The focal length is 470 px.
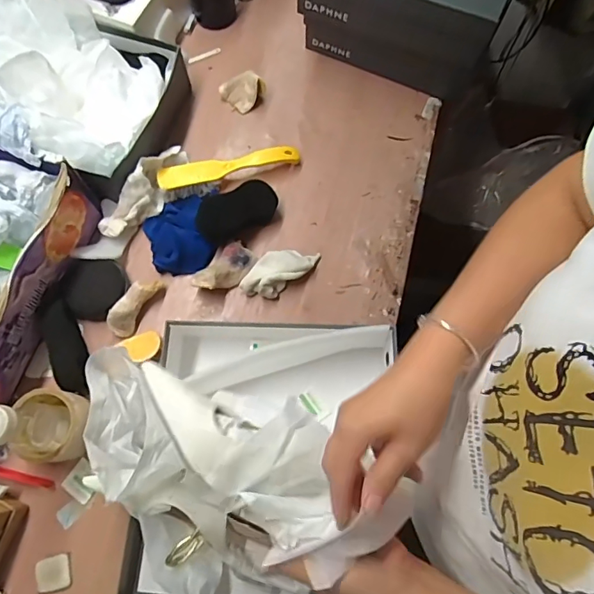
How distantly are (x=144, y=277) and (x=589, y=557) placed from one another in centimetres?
62.4

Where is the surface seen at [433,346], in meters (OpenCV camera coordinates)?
(0.103, 0.037, 0.366)

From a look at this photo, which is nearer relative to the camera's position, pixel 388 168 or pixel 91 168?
pixel 91 168

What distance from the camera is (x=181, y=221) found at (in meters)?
0.711

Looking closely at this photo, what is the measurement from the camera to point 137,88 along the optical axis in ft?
2.289

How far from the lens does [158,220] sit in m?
0.709

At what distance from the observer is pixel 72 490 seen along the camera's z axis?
0.628 meters

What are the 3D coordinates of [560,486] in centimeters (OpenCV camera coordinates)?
(14.3, 10.3, 26.9)

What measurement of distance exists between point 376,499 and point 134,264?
0.520m

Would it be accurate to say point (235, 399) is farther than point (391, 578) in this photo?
Yes

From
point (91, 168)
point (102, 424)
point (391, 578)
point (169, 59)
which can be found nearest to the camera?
point (391, 578)

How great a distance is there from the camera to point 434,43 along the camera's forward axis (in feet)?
2.132

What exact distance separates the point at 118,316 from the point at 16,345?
137mm

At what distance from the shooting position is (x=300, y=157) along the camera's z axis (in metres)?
0.761

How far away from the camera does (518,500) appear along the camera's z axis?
0.293 metres

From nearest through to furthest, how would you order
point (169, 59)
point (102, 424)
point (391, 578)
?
point (391, 578) → point (102, 424) → point (169, 59)

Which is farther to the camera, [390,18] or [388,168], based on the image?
[388,168]

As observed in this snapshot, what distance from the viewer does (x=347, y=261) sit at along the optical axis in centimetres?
72.3

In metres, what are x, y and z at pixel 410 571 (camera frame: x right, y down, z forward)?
(0.093, 0.226, 0.405)

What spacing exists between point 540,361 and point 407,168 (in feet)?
1.775

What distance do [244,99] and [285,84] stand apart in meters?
0.087

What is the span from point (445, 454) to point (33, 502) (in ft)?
1.748

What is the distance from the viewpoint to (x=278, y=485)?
15.98 inches
